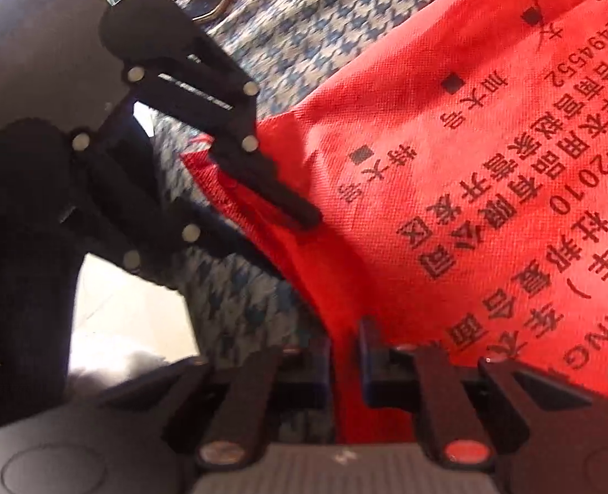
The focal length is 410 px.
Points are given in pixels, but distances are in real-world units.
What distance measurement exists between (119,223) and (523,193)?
173mm

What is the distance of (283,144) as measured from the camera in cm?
23.2

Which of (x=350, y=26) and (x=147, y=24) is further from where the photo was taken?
(x=350, y=26)

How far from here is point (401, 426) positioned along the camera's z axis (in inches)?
5.12

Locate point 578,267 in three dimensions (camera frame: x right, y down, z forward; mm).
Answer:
(105, 9, 133)

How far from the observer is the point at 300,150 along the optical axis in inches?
9.04

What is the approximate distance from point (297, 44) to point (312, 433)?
27.8 centimetres

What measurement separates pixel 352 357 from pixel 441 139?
11.6 centimetres

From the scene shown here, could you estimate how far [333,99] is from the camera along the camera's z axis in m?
0.226

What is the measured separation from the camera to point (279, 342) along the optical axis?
198mm

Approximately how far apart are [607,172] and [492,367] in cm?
11.9

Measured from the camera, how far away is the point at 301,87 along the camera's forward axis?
0.872 ft

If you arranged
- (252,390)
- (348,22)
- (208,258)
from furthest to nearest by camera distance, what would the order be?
(348,22)
(208,258)
(252,390)

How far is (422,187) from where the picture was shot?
0.609 feet

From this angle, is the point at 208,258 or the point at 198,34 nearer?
the point at 198,34

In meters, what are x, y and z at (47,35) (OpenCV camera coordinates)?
(-0.119, -0.093, 0.142)

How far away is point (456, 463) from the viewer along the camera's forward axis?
0.053 m
